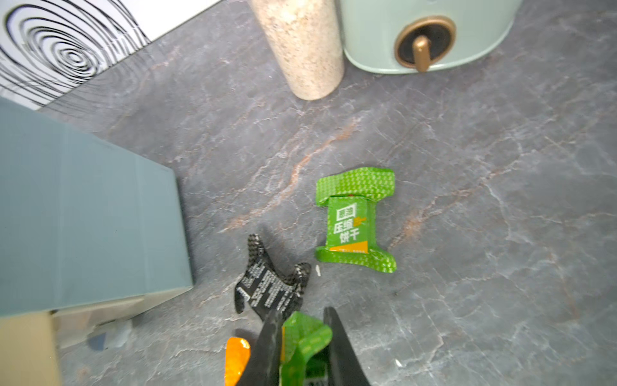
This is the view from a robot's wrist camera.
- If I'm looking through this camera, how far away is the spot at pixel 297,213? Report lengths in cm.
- The distance from the camera to the spot at pixel 297,213 is 20.9 cm.
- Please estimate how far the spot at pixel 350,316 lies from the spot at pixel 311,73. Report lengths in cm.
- The straight-line distance between the spot at pixel 350,316 and the spot at pixel 311,73 is 19.9 cm.
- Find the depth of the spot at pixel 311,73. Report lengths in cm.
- The spot at pixel 311,73 appears at a camera distance of 19.8 cm.
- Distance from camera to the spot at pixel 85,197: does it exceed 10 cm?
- yep
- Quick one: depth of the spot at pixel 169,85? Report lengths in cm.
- From the viewpoint of this photo, the spot at pixel 169,85 is 31.9 cm away.
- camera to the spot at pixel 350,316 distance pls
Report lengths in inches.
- The spot at pixel 350,316 appears at a camera distance of 6.8 in.
